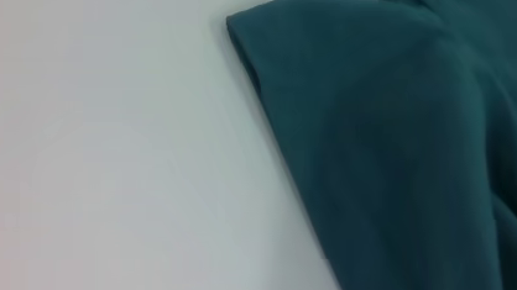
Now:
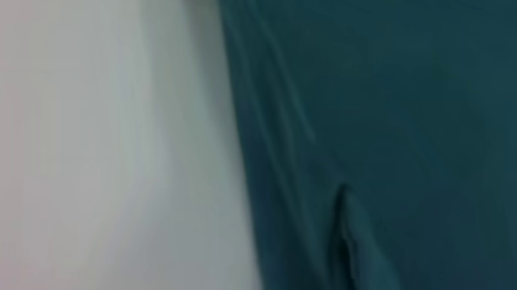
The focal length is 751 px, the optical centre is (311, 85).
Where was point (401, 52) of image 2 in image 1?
out of view
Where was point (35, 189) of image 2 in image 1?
out of view
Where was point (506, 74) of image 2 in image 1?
out of view
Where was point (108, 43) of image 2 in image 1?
out of view
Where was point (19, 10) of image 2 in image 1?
out of view
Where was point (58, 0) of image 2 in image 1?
out of view
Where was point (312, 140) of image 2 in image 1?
out of view
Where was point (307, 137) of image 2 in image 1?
out of view
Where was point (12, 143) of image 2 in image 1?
out of view
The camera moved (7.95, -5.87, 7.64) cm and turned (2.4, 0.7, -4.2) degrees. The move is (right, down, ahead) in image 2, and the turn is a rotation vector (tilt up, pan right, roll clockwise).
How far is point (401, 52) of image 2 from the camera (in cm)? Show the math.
Match in image 1: out of view, so can't triangulate
Depth ≈ 33.2 cm
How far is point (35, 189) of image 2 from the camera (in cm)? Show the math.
Match in image 1: out of view, so can't triangulate
Depth ≈ 22.2 cm
